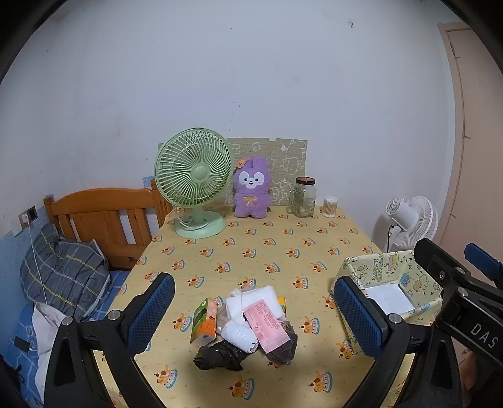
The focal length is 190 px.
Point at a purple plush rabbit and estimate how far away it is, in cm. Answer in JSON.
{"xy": [252, 179], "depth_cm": 67.0}
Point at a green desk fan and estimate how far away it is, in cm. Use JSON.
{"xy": [194, 163], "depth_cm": 44.3}
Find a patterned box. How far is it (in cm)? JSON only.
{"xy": [374, 269], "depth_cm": 32.6}
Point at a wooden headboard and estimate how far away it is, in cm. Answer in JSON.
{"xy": [93, 210], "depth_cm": 72.1}
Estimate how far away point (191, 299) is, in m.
0.356
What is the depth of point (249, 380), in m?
0.208
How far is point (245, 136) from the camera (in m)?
0.678
